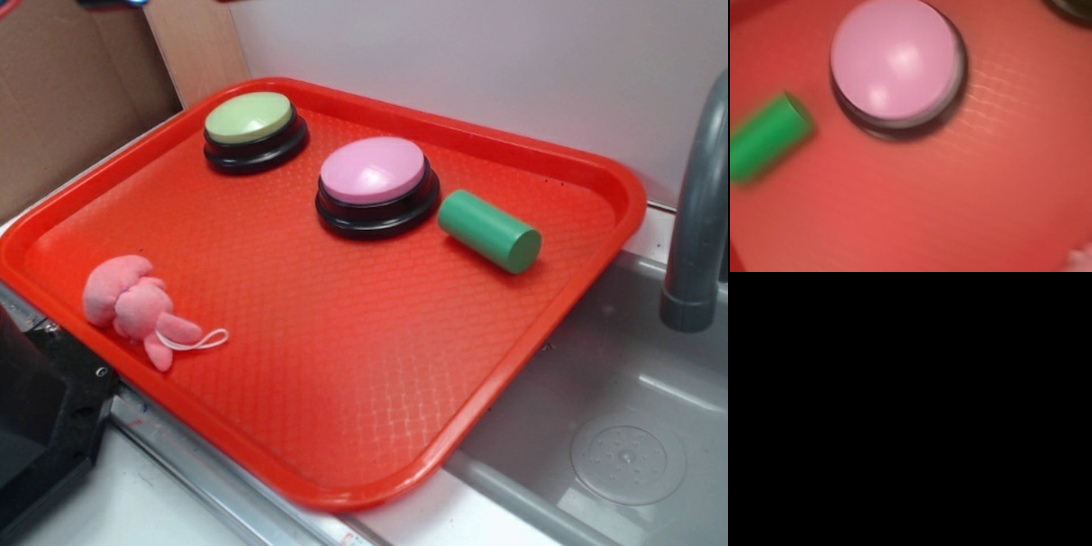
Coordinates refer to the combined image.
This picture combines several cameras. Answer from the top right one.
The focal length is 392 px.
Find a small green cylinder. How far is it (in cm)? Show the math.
Position in the image: (762, 138)
Endpoints: (746, 121), (778, 160)
Span in pixels = sqrt((778 - 746)^2 + (160 - 121)^2) = 50 px
Physical span ≈ 3.1 cm
Distance = focal length * physical span / span in pixels = 392 * 3.1 / 50 = 24.3 cm
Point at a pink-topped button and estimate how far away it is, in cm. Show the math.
Position in the image: (897, 64)
Endpoints: (848, 14), (943, 109)
Span in pixels = sqrt((943 - 848)^2 + (109 - 14)^2) = 134 px
Physical span ≈ 7.5 cm
Distance = focal length * physical span / span in pixels = 392 * 7.5 / 134 = 21.9 cm
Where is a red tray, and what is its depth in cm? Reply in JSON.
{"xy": [980, 200], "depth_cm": 25.6}
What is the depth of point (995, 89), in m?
0.255
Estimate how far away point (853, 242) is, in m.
0.258
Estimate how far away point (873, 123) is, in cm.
22.2
